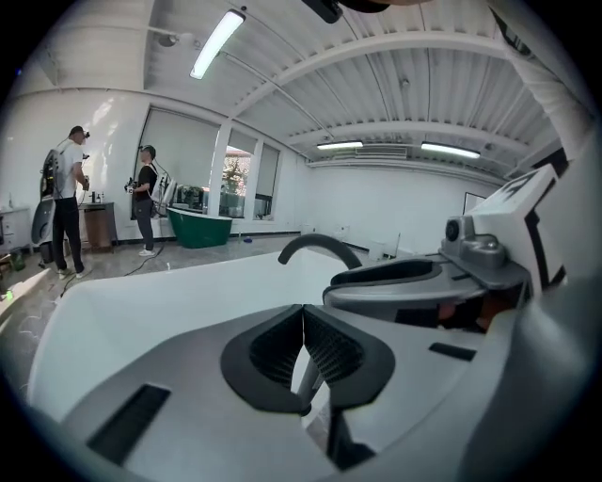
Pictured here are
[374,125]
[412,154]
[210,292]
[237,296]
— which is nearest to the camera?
[210,292]

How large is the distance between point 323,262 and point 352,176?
375.5 centimetres

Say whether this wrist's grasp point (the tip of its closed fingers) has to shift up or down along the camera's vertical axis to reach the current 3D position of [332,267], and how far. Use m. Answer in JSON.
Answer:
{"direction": "down", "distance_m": 0.189}

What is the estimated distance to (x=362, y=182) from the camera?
3.804m

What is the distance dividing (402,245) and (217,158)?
4923 millimetres

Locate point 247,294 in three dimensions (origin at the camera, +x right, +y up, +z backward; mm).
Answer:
(-354, -381, -880)

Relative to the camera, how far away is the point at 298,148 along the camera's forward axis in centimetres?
390.6

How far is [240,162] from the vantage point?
10.032 feet

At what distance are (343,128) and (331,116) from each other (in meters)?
0.405

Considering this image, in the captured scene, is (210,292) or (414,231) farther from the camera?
(414,231)

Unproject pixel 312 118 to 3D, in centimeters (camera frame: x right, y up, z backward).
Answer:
(22.7, 224.3, -219.8)

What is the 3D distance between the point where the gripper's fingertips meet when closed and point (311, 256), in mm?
1106

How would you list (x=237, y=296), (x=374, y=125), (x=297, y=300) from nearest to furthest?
(x=237, y=296), (x=297, y=300), (x=374, y=125)

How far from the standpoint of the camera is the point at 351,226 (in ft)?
13.598

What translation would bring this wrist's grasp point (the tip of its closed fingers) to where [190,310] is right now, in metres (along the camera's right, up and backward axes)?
(-0.599, -0.338, -0.488)

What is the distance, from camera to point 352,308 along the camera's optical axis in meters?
0.096

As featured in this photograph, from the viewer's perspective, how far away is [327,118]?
2.391m

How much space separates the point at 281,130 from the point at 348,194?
2607mm

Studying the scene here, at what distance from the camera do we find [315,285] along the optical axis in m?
1.168

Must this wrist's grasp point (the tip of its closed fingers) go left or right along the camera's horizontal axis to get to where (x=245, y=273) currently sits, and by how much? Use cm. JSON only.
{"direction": "left", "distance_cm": 35.5}

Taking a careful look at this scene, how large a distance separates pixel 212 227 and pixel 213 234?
0.155 meters

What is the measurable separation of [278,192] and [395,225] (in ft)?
11.214

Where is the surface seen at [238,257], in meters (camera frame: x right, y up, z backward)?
(-1.023, -0.331, -2.208)

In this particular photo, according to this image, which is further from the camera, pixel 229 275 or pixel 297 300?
pixel 297 300

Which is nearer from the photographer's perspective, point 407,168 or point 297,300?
point 297,300

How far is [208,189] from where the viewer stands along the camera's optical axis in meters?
2.744

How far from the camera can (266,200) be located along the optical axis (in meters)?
4.036
